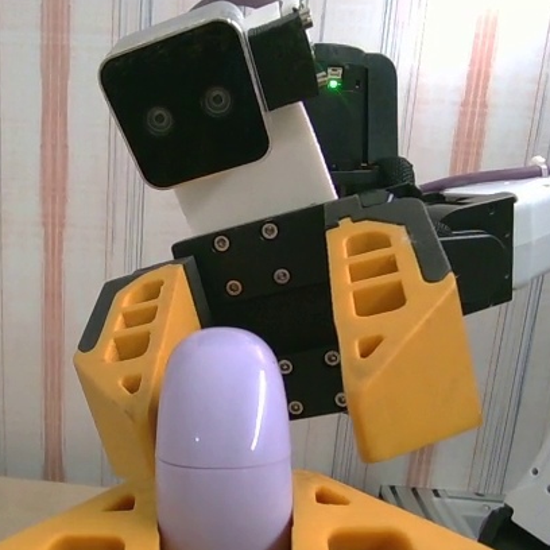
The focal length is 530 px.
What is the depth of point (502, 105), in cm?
64.1
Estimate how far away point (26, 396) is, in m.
0.752
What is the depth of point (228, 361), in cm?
7.6
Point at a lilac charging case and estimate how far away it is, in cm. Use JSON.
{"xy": [221, 452], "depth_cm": 7.0}
